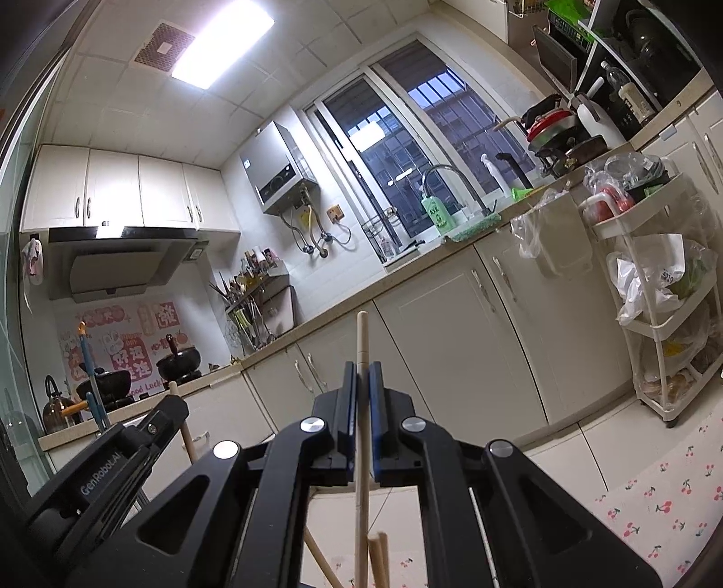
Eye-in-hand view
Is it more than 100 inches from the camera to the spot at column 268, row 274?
No
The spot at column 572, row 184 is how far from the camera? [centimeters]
55.0 centimeters
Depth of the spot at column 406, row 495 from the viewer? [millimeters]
720 millimeters
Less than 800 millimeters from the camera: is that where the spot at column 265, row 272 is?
No
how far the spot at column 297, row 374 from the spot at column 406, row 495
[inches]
24.7 inches
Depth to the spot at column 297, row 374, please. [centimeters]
108.5 centimeters
